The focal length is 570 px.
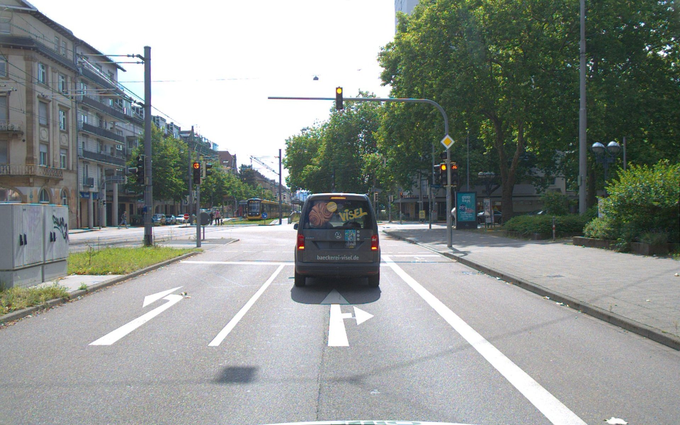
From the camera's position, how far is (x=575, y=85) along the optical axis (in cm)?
3347

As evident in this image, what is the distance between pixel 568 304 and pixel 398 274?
492 cm

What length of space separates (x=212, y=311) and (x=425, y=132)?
34.0m

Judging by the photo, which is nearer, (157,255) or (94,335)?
(94,335)

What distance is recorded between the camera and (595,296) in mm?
9532

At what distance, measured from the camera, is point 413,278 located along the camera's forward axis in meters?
13.0

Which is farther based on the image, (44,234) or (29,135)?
(29,135)

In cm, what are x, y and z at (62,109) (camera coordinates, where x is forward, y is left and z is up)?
(5563, 2753, 927)

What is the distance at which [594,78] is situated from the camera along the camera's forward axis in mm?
36704

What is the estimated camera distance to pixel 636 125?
3800 cm

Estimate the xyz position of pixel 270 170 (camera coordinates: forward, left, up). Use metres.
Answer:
(63.72, 8.35, 4.14)

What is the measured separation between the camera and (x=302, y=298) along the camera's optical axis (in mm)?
9975

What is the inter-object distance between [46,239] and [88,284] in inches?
52.0

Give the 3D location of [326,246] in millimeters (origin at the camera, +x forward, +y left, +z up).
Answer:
(10662, 349, -665)

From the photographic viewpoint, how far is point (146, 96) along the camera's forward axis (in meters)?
22.3

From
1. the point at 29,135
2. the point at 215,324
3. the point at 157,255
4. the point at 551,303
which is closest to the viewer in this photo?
the point at 215,324

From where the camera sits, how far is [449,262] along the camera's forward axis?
56.0 feet

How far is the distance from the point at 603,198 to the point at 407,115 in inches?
897

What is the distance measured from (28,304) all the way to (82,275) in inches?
165

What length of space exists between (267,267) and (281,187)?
48.6m

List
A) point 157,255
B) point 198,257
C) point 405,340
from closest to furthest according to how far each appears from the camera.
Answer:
point 405,340
point 157,255
point 198,257

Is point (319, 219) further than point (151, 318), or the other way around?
point (319, 219)

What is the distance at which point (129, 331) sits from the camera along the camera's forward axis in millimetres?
7232
